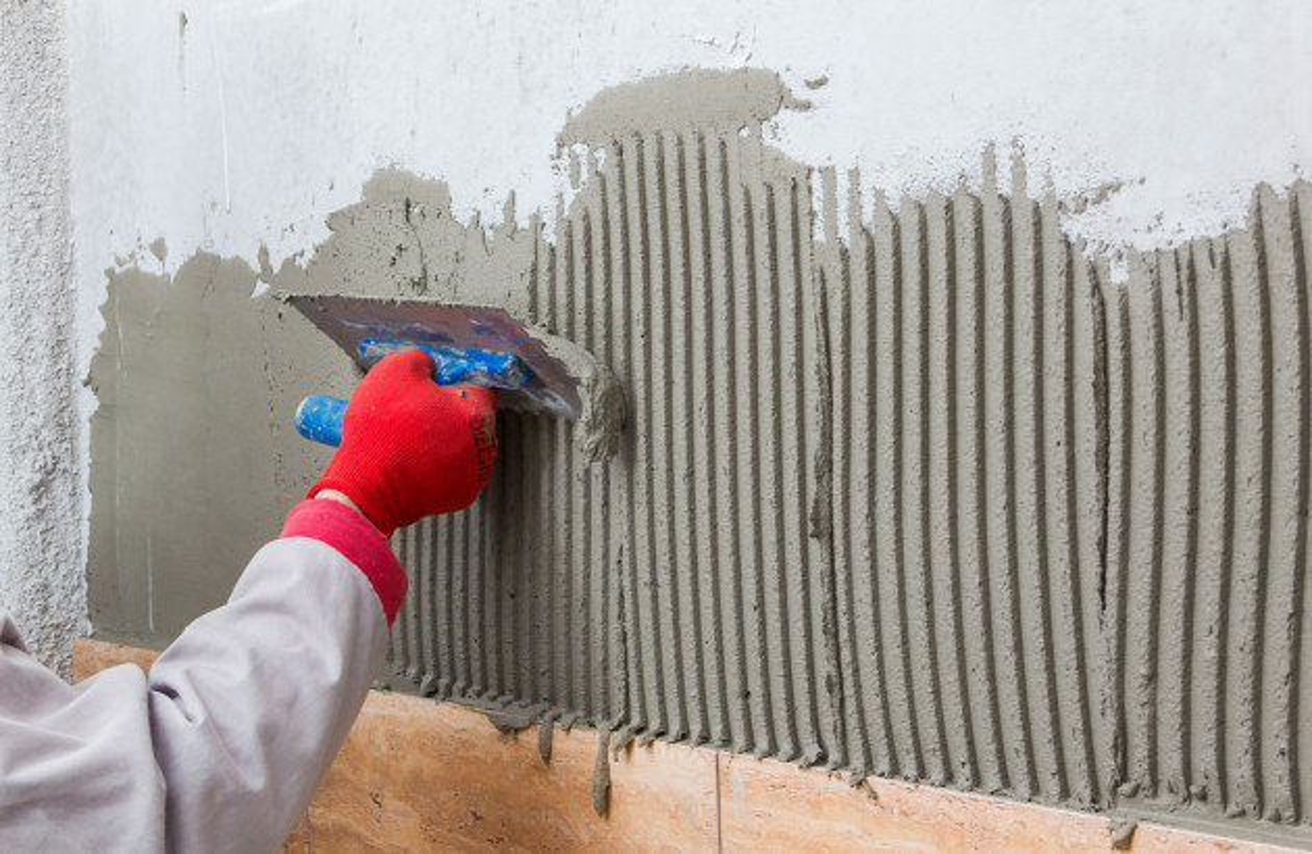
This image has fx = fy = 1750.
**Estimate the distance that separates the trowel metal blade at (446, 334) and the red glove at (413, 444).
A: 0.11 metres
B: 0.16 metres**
A

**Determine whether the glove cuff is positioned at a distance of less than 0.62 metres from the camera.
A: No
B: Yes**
A

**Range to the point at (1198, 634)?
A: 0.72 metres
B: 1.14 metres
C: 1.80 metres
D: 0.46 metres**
B

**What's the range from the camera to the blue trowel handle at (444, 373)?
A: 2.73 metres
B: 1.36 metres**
B

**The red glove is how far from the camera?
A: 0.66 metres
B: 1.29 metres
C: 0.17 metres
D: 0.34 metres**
B

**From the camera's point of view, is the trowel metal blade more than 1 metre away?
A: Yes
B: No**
A

